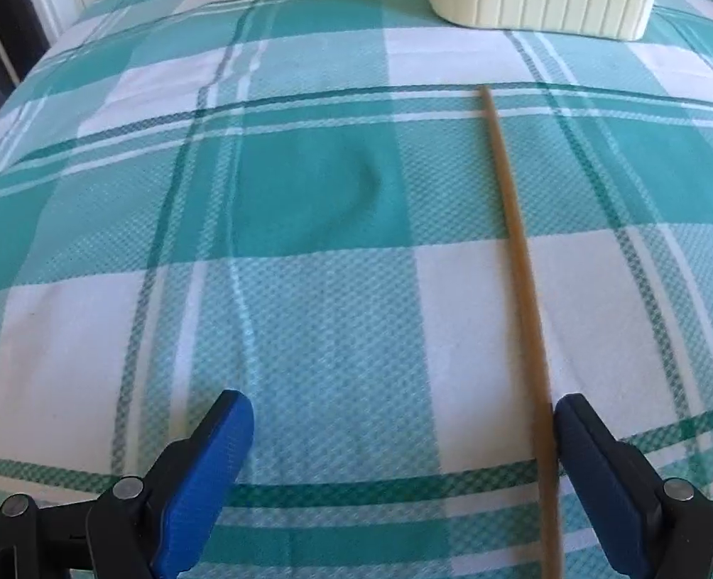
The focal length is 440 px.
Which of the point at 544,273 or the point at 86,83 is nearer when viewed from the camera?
the point at 544,273

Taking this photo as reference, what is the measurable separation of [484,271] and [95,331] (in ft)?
0.458

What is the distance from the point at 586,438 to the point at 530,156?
0.122 metres

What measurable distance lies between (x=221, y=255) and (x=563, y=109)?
16.9cm

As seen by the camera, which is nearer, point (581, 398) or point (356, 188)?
point (581, 398)

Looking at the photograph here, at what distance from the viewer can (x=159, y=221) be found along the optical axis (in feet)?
0.539

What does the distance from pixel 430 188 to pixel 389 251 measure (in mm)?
33

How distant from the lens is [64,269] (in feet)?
0.515

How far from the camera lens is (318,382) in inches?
4.91

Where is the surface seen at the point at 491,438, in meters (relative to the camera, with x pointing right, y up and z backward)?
(0.036, -0.041, -0.111)

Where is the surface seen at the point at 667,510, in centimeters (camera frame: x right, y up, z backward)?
(5.7, -4.3, -5.9)

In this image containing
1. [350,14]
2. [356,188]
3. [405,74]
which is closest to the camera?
[356,188]

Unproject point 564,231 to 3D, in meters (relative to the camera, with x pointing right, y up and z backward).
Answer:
(0.075, 0.021, -0.145)

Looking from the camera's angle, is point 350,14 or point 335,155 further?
point 350,14

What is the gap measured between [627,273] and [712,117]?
16.0 cm

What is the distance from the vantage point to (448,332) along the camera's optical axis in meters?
0.130

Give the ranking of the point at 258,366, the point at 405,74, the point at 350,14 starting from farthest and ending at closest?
the point at 350,14 → the point at 405,74 → the point at 258,366

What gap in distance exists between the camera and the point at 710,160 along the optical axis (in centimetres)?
16.3

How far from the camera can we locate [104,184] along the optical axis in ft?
0.595

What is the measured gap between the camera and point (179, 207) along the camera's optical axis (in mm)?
167

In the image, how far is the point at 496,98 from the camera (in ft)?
0.622

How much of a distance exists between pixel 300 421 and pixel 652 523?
0.092 meters

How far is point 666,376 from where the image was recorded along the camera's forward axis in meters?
0.112
